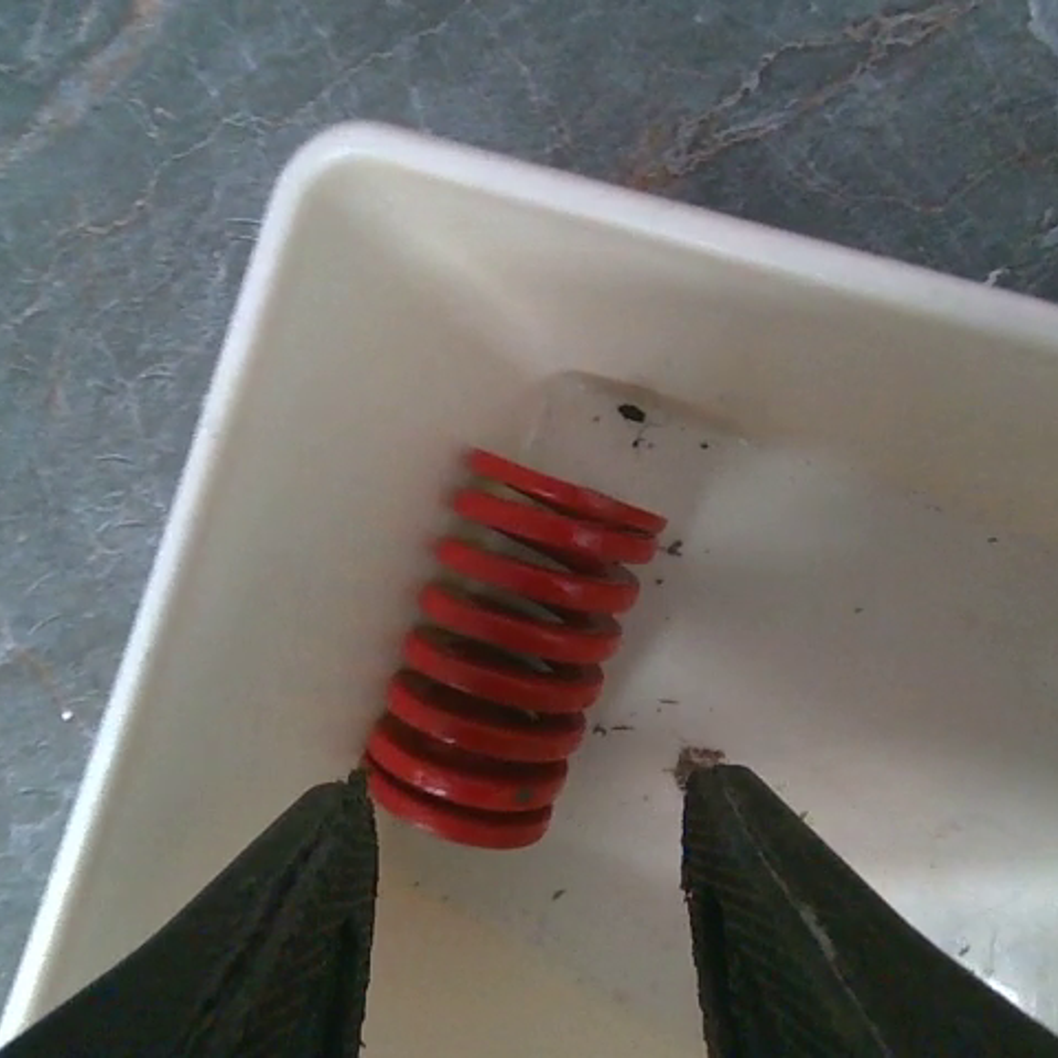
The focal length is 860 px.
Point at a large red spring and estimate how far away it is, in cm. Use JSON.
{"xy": [494, 688], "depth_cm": 11.3}
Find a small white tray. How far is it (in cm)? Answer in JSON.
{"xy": [931, 607], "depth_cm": 12.3}
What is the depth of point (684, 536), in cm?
13.3
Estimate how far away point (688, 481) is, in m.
0.133
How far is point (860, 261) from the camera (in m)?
0.063
